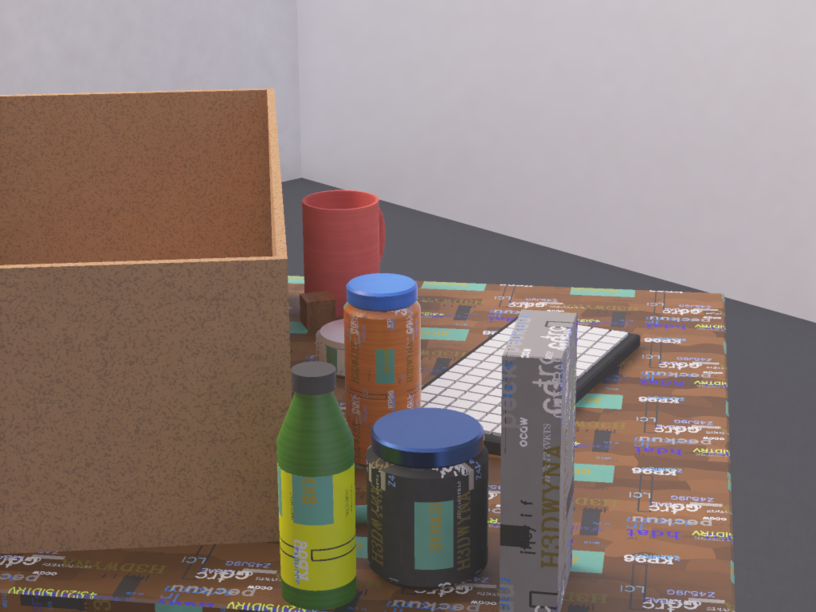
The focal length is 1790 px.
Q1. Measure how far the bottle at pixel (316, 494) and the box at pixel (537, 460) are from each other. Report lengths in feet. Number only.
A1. 0.5

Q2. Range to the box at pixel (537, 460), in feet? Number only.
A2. 3.8

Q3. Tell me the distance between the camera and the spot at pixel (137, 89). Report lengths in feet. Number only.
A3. 17.9

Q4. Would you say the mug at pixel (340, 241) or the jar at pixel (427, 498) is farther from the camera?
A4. mug

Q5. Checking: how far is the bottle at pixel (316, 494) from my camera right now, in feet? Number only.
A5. 3.9

